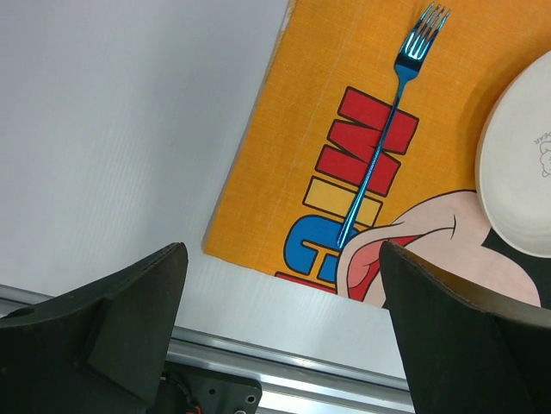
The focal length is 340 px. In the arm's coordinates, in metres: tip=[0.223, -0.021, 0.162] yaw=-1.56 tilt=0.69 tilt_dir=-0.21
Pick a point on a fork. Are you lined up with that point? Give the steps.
Fork: at (379, 147)
Where the gripper would land, going straight down: (254, 195)
Error right in the image ≈ 0.111 m
Error up in the image ≈ 0.040 m
Image right, in the arm's axes = (cos(yaw), sin(yaw)) = (cos(-1.56), sin(-1.56)) = (0.011, -1.000)
Image up, in the arm's axes = (-sin(yaw), cos(yaw)) = (1.000, 0.011)
Move = error right × image right + error up × image up = 0.111 × (0.011, -1.000) + 0.040 × (1.000, 0.011) = (0.041, -0.111) m
Goal = tip + move = (0.223, -0.021) + (0.041, -0.111) = (0.264, -0.132) m
Length of the move = √(0.041² + (-0.111)²) = 0.118 m
Lined up (within 0.02 m)? 0.118 ≥ 0.02, so no
